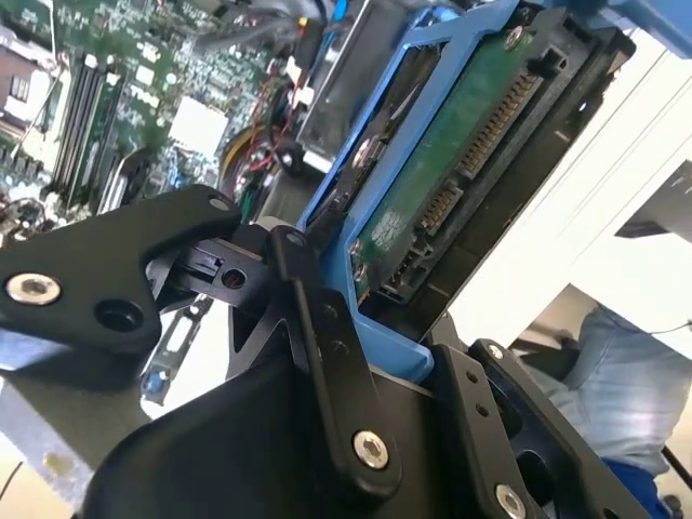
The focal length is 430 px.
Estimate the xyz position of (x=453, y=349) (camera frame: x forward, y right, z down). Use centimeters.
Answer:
(11.0, 2.8, 2.4)

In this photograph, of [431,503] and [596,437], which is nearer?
[431,503]

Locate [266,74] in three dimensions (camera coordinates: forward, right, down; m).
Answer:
(0.399, -0.073, -0.171)

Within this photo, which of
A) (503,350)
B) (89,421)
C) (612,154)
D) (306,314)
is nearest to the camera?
(89,421)

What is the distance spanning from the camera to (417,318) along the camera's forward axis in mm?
116

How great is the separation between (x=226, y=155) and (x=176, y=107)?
0.096 meters

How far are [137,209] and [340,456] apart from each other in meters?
0.067

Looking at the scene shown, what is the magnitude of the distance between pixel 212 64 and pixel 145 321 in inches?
15.23

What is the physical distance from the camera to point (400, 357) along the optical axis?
0.108m

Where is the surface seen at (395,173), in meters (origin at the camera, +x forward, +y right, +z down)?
(0.129, 0.015, -0.025)

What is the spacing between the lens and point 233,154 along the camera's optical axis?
0.362m

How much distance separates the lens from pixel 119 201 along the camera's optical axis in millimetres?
382

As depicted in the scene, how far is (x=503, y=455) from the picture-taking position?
0.265 feet

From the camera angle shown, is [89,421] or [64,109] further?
[64,109]

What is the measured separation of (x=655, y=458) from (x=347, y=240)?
1.112m

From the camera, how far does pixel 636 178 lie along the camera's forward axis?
471mm

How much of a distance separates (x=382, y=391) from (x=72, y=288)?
0.063m

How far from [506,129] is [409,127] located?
0.037m

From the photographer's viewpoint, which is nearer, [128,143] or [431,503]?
[431,503]

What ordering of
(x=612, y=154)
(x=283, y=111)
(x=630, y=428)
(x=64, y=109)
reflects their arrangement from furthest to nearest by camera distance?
(x=630, y=428), (x=612, y=154), (x=64, y=109), (x=283, y=111)

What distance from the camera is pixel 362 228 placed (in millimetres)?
135

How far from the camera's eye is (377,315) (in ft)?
0.389

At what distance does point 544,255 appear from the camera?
51.9cm
